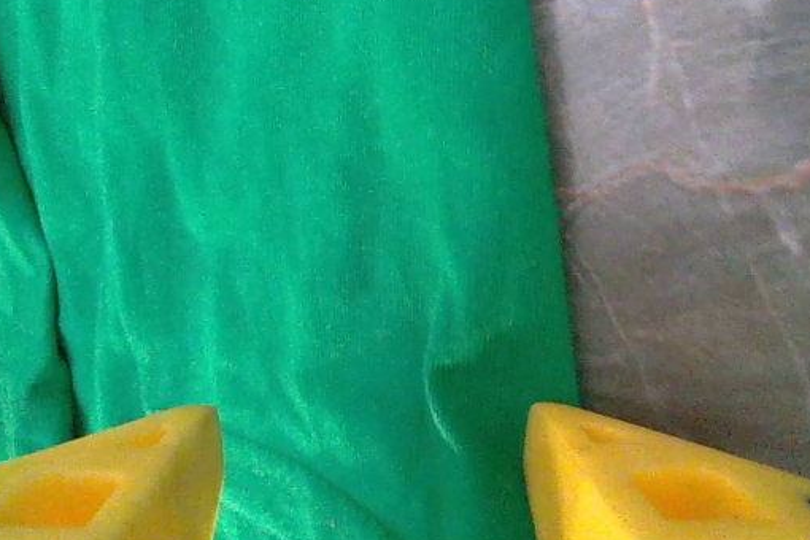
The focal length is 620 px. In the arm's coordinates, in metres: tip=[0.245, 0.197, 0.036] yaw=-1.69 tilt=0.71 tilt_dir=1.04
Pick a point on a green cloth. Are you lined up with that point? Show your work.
Green cloth: pixel (199, 94)
Going straight down, the gripper lands at: (436, 388)
Offset right in the picture ≈ -0.060 m
Offset up in the picture ≈ 0.050 m
Picture right, in the arm's axes = (cos(yaw), sin(yaw)) = (cos(-1.69), sin(-1.69)) = (-0.119, -0.993)
Picture up, in the arm's axes = (-sin(yaw), cos(yaw)) = (0.993, -0.119)
Move = offset right × picture right + offset up × picture up = -0.060 × (-0.119, -0.993) + 0.050 × (0.993, -0.119) = (0.057, 0.054) m
New position = tip + move = (0.245, 0.197) + (0.057, 0.054) = (0.302, 0.251) m
Length of the move = √(0.057² + 0.054²) = 0.079 m
Lined up (within 0.02 m)? 0.079 ≥ 0.02, so no
